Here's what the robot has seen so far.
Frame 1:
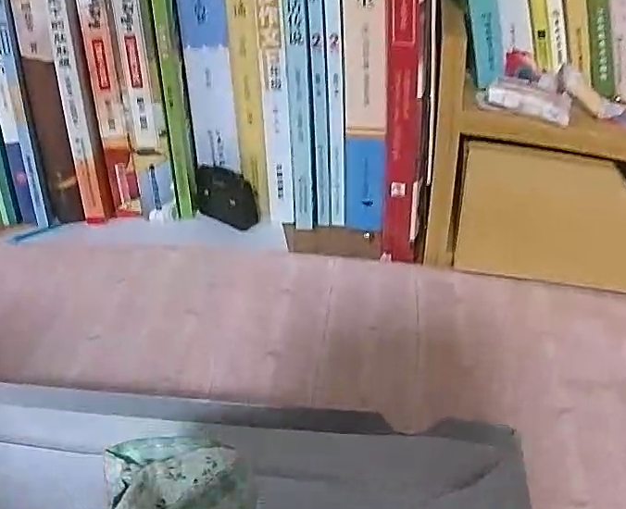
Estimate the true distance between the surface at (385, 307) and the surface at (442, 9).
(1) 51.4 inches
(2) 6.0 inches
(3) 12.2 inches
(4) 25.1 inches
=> 2
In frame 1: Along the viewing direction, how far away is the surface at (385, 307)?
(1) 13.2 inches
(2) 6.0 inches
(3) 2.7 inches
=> 1
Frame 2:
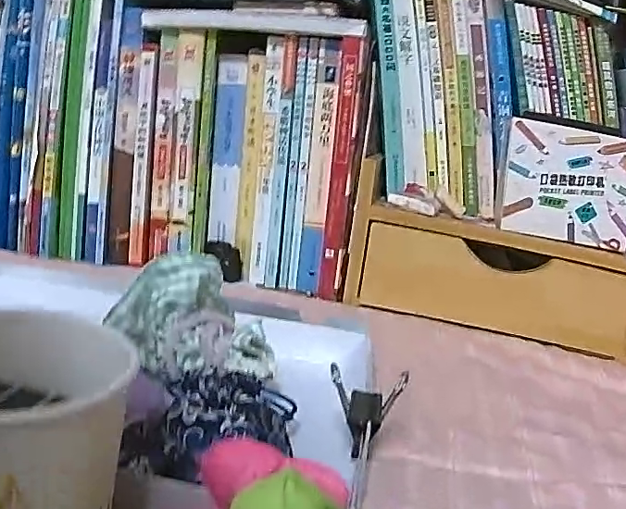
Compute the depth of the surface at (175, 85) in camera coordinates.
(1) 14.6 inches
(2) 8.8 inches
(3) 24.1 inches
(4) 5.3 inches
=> 3
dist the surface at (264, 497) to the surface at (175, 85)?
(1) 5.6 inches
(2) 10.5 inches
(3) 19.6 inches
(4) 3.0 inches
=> 3
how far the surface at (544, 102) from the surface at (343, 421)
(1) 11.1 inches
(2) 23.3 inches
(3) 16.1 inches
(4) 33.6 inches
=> 3
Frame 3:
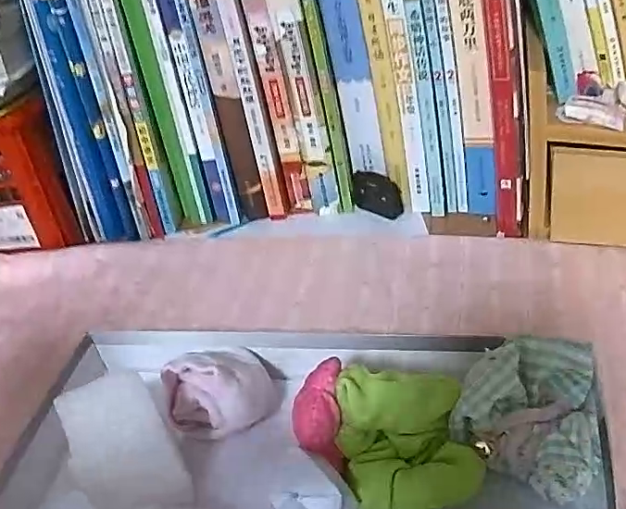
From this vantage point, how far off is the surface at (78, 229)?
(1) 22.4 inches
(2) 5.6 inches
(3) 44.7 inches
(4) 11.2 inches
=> 1
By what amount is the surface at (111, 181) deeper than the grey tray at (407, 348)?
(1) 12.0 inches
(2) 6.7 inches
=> 2
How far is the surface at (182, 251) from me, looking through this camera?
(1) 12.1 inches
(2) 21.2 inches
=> 2
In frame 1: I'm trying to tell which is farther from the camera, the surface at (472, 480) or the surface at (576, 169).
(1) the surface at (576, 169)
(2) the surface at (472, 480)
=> 1
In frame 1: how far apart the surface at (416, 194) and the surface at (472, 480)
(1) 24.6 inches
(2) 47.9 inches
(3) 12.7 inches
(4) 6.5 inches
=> 4
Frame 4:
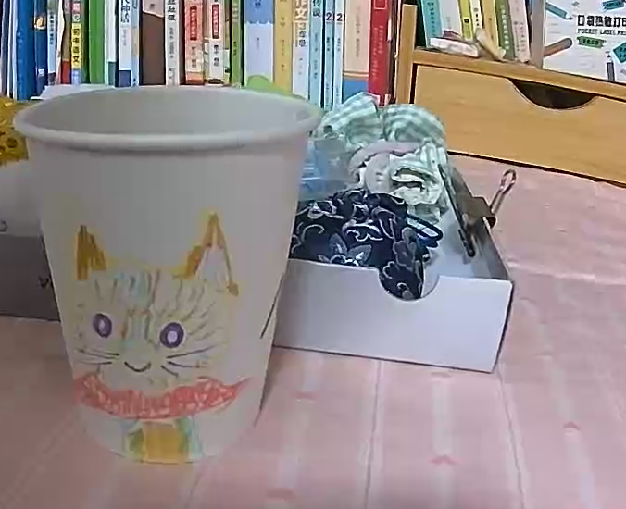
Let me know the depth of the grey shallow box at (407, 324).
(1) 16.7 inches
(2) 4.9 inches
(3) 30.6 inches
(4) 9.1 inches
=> 4
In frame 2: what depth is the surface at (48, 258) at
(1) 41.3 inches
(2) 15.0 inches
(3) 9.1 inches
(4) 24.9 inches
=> 4
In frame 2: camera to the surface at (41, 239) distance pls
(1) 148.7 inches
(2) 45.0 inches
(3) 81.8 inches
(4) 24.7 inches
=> 4
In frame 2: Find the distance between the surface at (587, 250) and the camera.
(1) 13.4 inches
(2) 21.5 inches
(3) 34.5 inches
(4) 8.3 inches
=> 2
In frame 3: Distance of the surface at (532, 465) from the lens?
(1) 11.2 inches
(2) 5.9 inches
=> 1
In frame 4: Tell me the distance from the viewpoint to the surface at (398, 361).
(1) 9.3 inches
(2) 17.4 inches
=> 1
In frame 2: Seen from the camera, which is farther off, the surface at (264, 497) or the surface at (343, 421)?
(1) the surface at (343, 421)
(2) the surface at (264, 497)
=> 1
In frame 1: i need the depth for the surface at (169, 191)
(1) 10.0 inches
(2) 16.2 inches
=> 2
